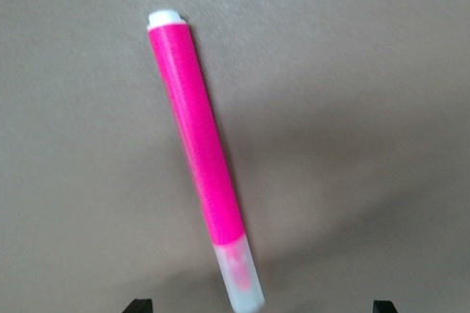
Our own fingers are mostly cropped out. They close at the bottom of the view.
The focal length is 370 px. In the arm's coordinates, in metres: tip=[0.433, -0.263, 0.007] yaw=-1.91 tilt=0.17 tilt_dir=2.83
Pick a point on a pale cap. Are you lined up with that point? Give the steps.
Pale cap: at (239, 284)
Spot straight below the gripper: (265, 294)
Offset right in the picture ≈ -0.011 m
Offset up in the picture ≈ 0.007 m
Picture right, in the arm's axes = (cos(yaw), sin(yaw)) = (cos(-1.91), sin(-1.91)) = (-0.333, -0.943)
Picture up, in the arm's axes = (-sin(yaw), cos(yaw)) = (0.943, -0.333)
Move = offset right × picture right + offset up × picture up = -0.011 × (-0.333, -0.943) + 0.007 × (0.943, -0.333) = (0.010, 0.008) m
Goal = tip + move = (0.433, -0.263) + (0.010, 0.008) = (0.443, -0.255) m
Length of the move = √(0.010² + 0.008²) = 0.013 m
Lined up (within 0.02 m)? 0.013 < 0.02, so yes
